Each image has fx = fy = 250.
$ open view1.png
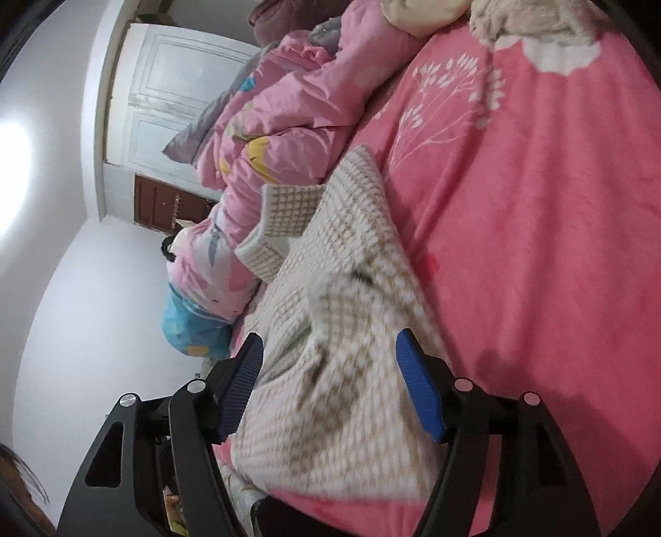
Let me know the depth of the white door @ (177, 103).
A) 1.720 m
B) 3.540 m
A
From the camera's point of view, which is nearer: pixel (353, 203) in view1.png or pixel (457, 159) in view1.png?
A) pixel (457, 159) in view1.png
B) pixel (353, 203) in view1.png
A
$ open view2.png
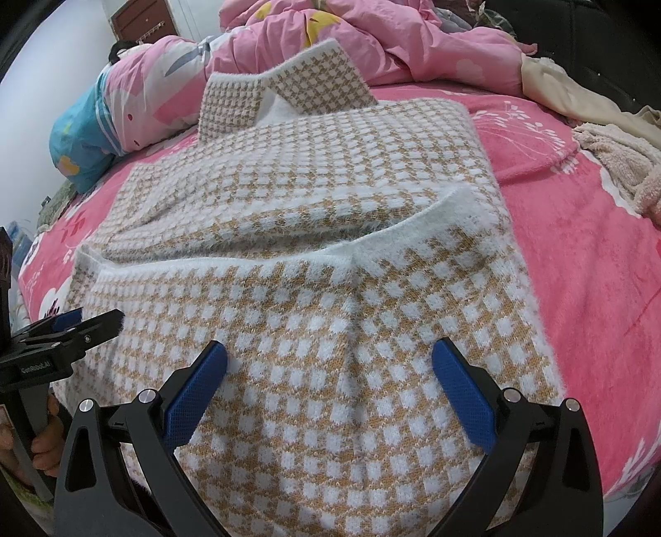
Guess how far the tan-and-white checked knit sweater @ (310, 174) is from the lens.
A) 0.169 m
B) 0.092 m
A
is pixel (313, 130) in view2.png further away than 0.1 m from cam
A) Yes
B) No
A
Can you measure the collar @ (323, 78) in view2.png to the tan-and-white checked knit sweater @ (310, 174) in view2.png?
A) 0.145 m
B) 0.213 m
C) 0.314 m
A
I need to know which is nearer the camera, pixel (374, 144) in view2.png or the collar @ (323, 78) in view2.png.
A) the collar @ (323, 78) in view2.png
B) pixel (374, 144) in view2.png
B
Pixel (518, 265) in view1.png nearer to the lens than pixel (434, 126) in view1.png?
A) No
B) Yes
B
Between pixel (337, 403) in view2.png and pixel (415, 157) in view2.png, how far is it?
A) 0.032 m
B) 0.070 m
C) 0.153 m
C
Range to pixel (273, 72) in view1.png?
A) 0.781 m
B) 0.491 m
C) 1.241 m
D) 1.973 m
B
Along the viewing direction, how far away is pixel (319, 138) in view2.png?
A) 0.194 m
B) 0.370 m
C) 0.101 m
A
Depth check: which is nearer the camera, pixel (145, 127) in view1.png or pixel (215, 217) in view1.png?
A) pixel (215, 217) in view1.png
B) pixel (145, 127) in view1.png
A
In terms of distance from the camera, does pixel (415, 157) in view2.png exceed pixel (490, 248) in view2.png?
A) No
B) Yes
B
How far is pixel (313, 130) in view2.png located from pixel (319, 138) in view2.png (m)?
0.017 m
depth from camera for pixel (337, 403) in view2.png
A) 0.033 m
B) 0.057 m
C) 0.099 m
C
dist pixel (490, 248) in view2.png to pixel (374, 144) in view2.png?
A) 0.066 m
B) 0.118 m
B
